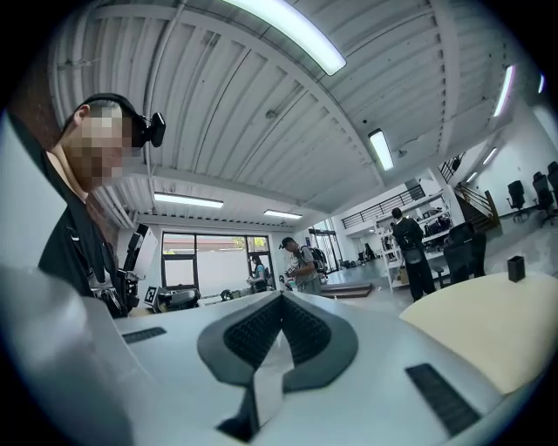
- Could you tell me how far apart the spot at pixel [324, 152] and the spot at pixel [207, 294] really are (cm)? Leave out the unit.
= 442.8
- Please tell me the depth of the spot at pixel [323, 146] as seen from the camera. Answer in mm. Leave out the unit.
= 1862
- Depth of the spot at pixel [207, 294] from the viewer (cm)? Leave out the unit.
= 319.5
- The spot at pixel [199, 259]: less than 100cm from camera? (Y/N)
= N
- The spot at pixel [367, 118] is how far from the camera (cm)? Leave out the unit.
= 136.5
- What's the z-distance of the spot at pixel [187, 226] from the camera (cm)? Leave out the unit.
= 330.8
